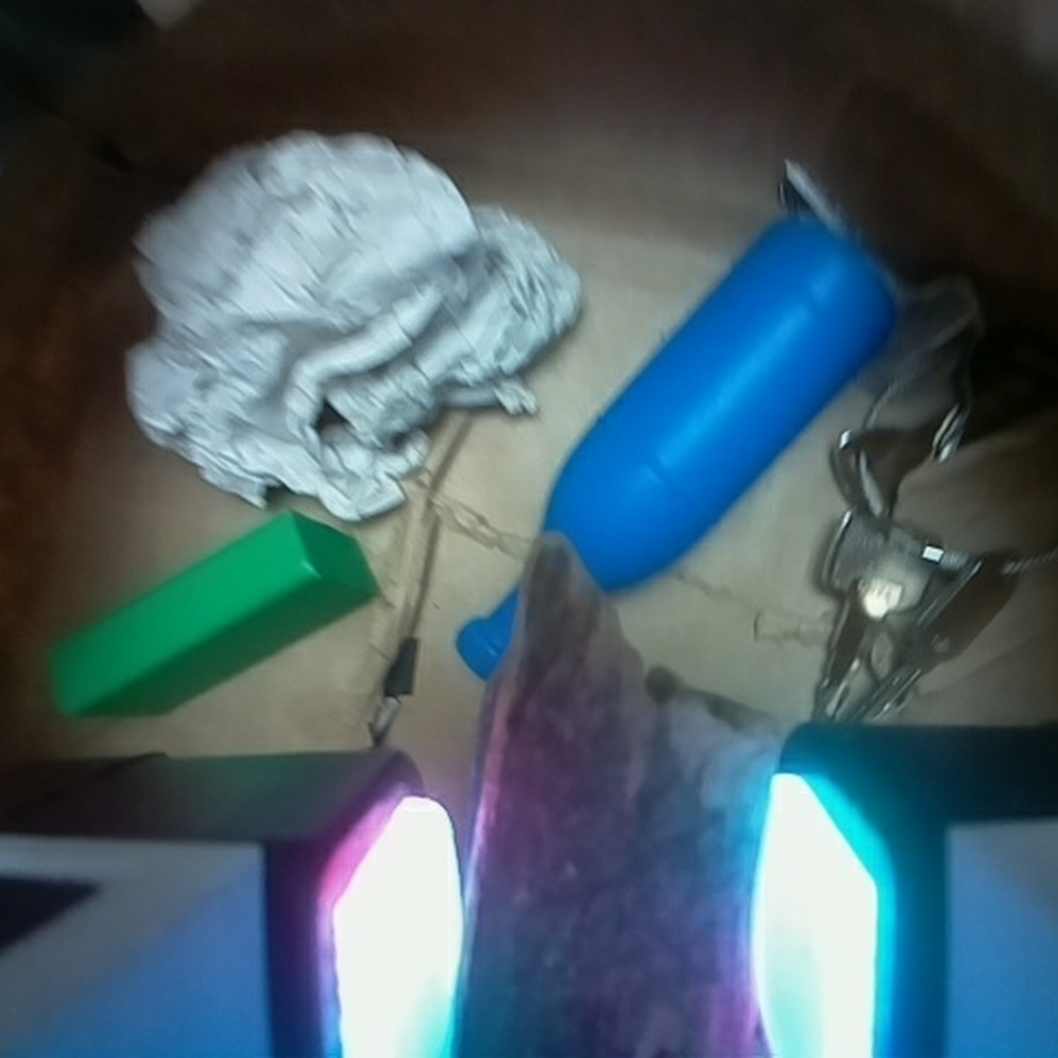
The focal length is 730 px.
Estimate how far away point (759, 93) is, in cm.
13.9
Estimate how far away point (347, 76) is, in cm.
14.0
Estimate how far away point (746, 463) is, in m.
0.142
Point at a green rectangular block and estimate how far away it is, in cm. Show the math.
Pixel: (294, 574)
Edges: (58, 704), (353, 542)
Size in pixels = √((353 − 58)² + (704 − 542)²) = 337 px
True size ≈ 6.8 cm
Depth = focal length × true size / size in pixels = 730 × 6.8 / 337 = 14.7 cm
